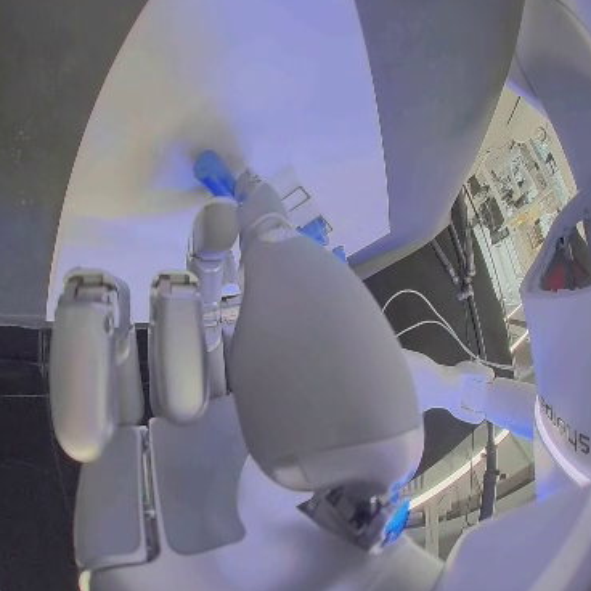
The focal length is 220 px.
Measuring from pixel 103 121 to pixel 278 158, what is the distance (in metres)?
0.099

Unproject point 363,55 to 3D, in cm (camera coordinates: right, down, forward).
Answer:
(4.0, -9.6, 8.1)

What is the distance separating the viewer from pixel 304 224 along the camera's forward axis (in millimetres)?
176

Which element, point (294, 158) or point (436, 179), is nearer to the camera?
point (294, 158)

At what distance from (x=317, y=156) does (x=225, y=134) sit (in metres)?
0.068

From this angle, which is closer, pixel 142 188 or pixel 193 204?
pixel 142 188

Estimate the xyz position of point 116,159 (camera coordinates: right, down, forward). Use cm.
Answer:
(-8.7, -5.2, 7.3)

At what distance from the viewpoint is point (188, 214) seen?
5.21 inches

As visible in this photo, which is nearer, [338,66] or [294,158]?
[338,66]

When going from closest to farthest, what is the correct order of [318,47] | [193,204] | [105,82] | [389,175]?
[105,82]
[318,47]
[193,204]
[389,175]

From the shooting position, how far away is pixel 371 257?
1.596 ft

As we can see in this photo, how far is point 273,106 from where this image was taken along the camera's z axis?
0.091 metres

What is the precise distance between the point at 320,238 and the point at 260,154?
0.081 m

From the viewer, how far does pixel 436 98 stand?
124mm

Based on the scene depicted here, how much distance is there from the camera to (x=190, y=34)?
47mm

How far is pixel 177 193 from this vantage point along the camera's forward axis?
112 millimetres

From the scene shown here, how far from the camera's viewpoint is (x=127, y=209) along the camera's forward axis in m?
0.102

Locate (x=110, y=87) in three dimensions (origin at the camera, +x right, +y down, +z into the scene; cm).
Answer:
(-7.0, -6.3, 4.6)

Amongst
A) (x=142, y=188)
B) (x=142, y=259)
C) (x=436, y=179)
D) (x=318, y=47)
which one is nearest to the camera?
(x=318, y=47)

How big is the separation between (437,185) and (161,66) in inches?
13.88

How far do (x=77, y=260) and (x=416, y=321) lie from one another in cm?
86.0

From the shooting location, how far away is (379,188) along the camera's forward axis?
213mm

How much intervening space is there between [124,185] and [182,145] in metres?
0.040
